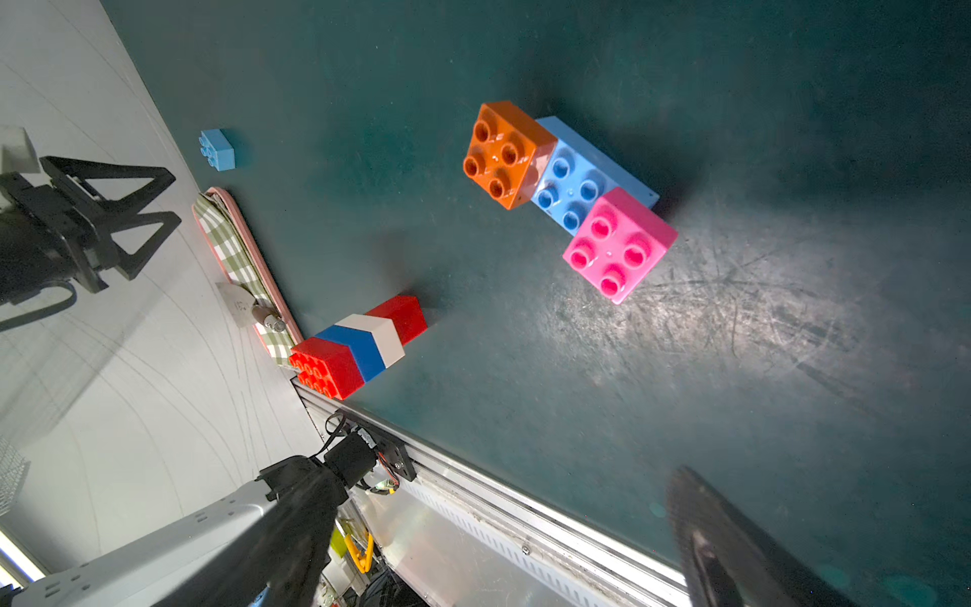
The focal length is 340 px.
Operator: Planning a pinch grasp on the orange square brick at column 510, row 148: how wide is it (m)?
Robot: I'd put it at 0.035m.
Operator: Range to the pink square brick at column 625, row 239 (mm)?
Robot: 134mm from the camera.
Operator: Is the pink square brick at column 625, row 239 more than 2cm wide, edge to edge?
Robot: Yes
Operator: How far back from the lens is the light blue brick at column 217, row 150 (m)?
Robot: I'd say 0.420m.
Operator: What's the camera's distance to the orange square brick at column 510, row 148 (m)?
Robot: That's 0.148m.
